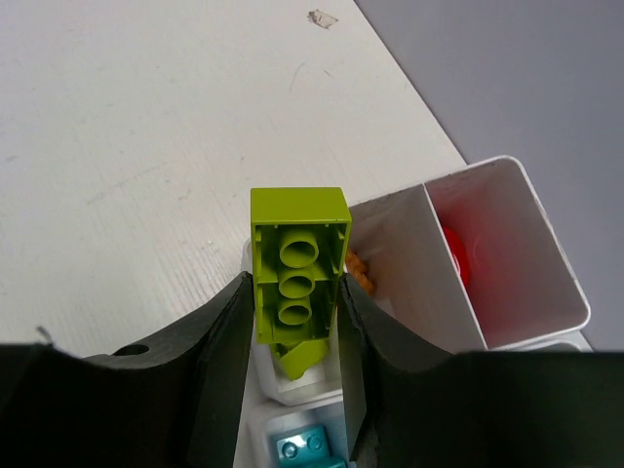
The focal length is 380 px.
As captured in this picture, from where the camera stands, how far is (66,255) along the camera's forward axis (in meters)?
0.26

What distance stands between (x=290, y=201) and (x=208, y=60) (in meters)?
0.27

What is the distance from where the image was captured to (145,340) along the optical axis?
0.273ft

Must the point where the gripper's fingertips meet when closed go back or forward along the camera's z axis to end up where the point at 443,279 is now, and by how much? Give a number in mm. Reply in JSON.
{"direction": "forward", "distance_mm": 56}

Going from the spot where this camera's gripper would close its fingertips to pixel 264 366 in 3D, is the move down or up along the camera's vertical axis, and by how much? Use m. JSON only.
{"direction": "down", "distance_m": 0.056}

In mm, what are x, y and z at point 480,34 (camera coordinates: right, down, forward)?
(139, -169, 312)

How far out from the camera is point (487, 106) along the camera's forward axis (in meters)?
0.33

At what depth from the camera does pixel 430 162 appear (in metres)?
0.36

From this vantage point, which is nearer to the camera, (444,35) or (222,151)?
(222,151)

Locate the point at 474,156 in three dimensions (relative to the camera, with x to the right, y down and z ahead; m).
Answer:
(0.156, -0.080, 0.367)

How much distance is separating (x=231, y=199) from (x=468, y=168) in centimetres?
17.5

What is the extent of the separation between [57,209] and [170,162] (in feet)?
0.28

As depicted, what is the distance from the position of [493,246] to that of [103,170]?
276 mm

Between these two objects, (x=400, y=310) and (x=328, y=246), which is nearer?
(x=328, y=246)

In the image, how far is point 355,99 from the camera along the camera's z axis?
1.200 feet

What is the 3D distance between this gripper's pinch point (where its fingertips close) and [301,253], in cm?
2.3

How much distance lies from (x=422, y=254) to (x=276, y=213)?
0.12 metres

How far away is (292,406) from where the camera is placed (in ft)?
0.63

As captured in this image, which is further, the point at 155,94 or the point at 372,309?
the point at 155,94

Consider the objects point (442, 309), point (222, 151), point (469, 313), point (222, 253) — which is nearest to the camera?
point (469, 313)

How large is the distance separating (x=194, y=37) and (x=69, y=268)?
229 millimetres

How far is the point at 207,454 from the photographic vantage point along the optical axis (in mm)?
81

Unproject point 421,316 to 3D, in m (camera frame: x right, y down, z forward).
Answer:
(0.066, 0.046, 0.230)

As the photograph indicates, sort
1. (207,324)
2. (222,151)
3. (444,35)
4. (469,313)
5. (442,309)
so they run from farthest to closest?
(444,35) → (222,151) → (442,309) → (469,313) → (207,324)

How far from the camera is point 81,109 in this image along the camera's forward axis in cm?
29.4

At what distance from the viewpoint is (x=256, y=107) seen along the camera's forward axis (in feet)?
1.10

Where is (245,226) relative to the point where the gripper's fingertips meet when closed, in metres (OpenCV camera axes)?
(-0.046, -0.027, 0.147)
